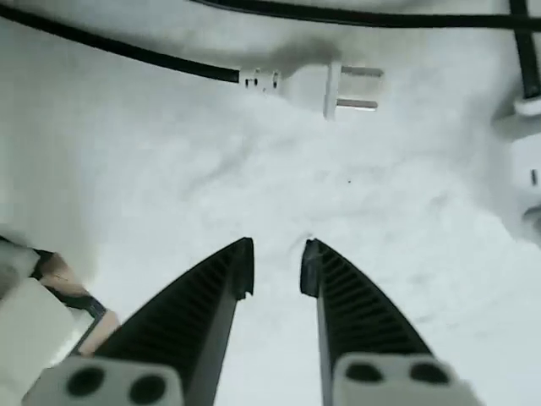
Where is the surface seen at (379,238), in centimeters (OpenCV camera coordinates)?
(5.6, 2.0, 19.0)

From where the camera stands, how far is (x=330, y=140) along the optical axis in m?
0.167

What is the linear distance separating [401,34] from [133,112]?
116 mm

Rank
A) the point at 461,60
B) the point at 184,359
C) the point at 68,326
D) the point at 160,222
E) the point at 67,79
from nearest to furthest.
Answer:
the point at 184,359 → the point at 461,60 → the point at 67,79 → the point at 160,222 → the point at 68,326

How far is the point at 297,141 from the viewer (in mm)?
169

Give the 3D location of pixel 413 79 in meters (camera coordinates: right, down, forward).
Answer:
(0.058, -0.046, 0.150)

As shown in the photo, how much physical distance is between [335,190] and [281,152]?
0.031 meters

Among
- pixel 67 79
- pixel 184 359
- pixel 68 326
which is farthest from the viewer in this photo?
pixel 68 326

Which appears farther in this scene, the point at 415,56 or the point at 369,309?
the point at 415,56

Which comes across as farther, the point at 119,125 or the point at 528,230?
the point at 119,125

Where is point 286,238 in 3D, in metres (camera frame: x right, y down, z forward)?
(0.011, 0.021, 0.197)

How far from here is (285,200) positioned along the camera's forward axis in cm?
18.6

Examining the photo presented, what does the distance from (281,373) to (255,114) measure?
173 mm

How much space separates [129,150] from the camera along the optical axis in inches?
7.20

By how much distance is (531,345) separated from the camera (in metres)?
0.211

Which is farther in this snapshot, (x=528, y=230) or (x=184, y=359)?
(x=528, y=230)

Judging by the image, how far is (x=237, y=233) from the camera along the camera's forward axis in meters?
0.199

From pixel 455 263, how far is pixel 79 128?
0.632 ft

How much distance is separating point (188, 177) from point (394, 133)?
96mm

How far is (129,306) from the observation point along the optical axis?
0.238 meters

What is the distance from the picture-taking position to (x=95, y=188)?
197mm

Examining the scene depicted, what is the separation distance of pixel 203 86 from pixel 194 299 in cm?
9.6

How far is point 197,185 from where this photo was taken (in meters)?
0.187
